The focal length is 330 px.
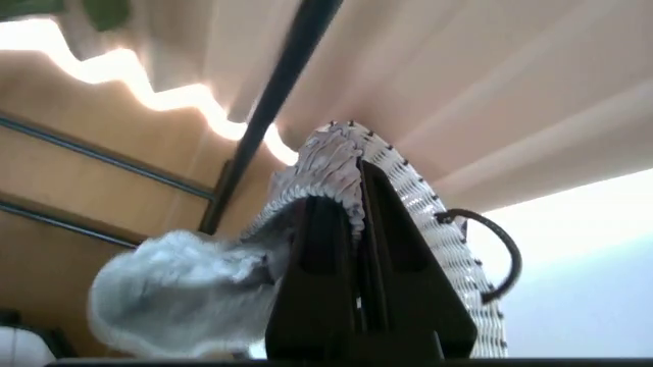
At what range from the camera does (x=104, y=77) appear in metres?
0.696

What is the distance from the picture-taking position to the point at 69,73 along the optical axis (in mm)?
672

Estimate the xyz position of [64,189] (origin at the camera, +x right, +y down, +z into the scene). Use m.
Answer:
(-0.497, 0.011, 0.623)

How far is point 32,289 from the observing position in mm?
574

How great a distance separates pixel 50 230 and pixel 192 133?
32.4cm

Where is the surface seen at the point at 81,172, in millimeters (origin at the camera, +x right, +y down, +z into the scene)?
(-478, -21, 640)

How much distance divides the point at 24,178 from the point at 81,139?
4.60 inches

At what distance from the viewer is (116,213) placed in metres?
0.650

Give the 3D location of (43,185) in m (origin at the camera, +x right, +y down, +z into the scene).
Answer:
(-0.529, 0.003, 0.610)

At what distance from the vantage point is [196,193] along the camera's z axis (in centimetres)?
71.9

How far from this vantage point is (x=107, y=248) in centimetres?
63.4

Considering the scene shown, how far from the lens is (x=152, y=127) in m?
0.715

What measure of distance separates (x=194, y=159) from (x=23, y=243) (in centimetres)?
33.3

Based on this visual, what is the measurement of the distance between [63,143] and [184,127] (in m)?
0.226

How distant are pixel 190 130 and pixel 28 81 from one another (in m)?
0.311

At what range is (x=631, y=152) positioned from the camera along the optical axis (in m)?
0.570

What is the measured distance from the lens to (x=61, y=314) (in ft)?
1.922

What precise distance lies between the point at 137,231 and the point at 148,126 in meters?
0.228
